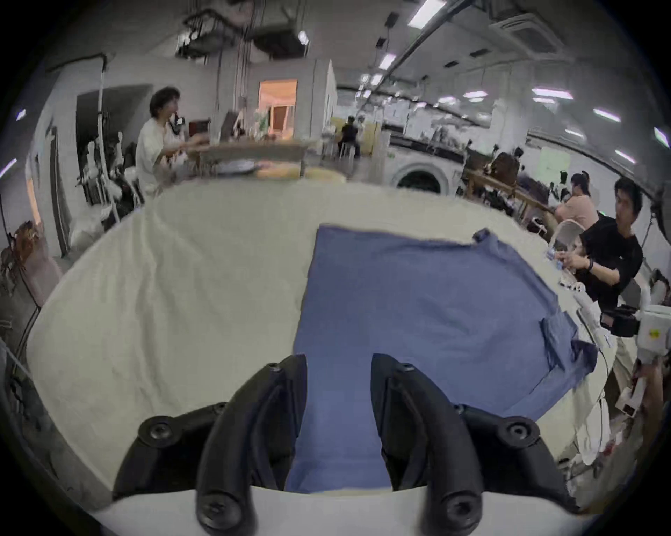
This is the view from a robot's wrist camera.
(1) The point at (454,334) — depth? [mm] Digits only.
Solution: 257
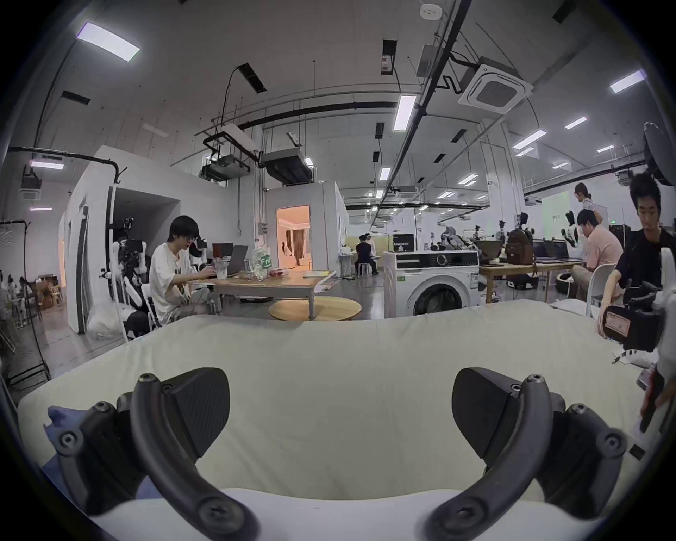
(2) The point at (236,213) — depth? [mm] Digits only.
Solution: 5486
